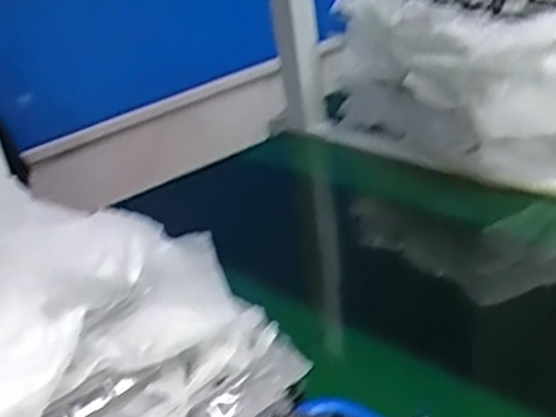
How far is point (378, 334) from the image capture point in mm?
1041

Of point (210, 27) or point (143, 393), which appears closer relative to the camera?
point (143, 393)

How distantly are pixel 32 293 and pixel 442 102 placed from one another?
0.50 meters

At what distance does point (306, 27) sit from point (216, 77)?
2.049 feet

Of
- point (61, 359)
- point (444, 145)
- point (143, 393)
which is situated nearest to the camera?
point (61, 359)

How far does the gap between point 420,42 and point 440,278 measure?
0.31m

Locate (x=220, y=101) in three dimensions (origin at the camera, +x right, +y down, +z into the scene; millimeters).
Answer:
(-125, -232, 1634)

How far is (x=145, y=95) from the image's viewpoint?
56.45 inches

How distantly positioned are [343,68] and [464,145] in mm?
229

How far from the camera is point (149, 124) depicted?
154.5cm

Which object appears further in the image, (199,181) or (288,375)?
(199,181)

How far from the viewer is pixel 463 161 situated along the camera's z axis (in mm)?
833

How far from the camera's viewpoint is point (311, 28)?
0.95 m

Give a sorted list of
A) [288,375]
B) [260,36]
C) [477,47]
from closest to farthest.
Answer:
[288,375]
[477,47]
[260,36]

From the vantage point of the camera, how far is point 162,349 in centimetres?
40.5

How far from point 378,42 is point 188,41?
538 mm

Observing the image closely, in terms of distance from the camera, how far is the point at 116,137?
4.958 ft

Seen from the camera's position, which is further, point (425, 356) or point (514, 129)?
point (425, 356)

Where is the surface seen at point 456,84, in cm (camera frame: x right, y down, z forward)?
(18.1, -12.5, 74.8)

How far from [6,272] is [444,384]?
74.5cm

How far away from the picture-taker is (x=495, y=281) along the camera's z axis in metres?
0.82

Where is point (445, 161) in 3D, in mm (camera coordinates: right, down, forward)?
(194, -55, 850)

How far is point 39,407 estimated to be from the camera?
1.186 ft
